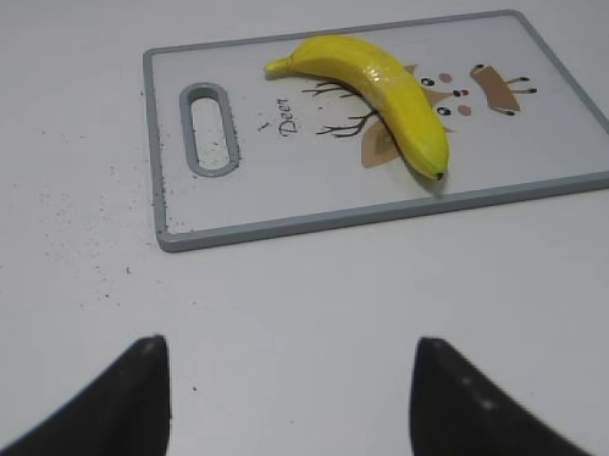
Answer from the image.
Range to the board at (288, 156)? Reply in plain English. The depth is 18.0 in.
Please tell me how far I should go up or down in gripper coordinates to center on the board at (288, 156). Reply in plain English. The gripper should go 1.5 in down.
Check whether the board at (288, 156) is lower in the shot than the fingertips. No.
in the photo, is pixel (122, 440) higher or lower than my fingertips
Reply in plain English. Pixel (122, 440) is lower in the photo.
